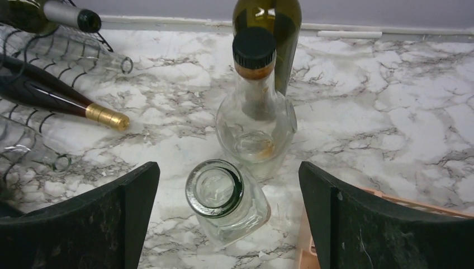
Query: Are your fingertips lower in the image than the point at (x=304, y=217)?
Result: no
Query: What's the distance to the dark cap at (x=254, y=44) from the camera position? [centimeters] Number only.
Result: 15.4
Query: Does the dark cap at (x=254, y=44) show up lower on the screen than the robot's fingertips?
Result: no
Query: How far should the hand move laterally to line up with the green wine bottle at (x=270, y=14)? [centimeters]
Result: 3.6 to the right
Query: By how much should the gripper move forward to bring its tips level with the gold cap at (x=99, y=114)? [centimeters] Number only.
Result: 19.2
